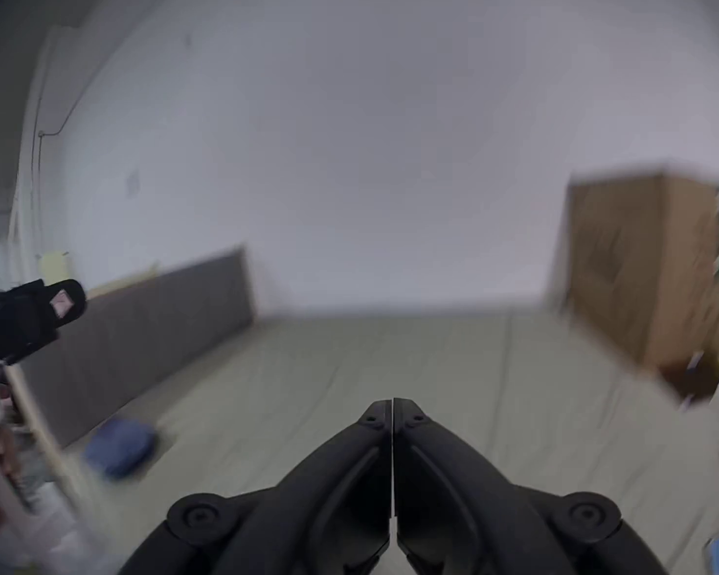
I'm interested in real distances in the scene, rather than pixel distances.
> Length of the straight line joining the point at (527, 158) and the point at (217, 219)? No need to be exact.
159 cm.
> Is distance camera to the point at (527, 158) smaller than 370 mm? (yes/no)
No.
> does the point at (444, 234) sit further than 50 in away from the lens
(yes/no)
No.
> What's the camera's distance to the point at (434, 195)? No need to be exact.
106 cm.
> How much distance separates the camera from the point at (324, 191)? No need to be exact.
121 cm.
